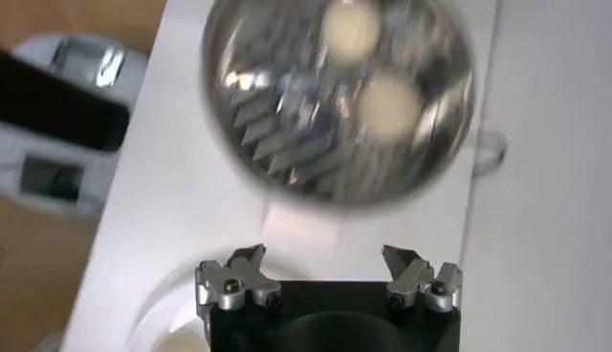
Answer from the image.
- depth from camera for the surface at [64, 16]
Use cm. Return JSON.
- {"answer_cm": 119.5}
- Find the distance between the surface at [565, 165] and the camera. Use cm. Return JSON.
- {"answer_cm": 54.8}
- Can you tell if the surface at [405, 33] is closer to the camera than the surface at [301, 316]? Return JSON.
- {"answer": false}
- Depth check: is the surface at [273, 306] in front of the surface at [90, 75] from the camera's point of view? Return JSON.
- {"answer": true}
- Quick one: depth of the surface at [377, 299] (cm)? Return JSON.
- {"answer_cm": 15.1}
